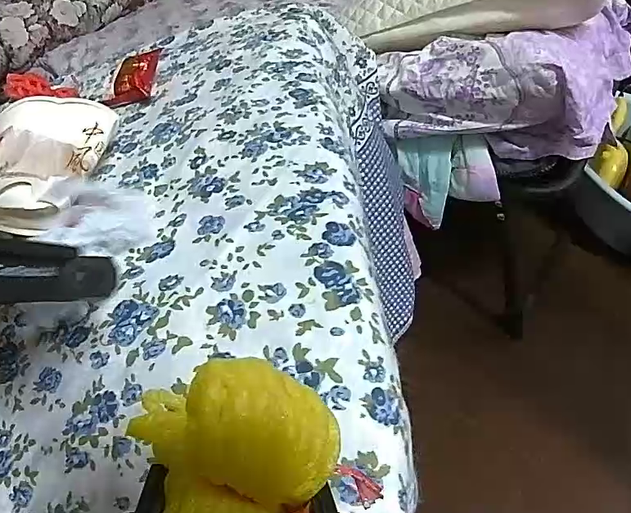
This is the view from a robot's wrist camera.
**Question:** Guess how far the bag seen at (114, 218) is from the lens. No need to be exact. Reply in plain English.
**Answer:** About 0.24m from the camera.

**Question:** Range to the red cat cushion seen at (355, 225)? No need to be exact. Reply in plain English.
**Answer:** This image doesn't seem to have a red cat cushion in it.

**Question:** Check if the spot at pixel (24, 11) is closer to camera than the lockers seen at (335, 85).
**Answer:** No lockers in view, so I can't say.

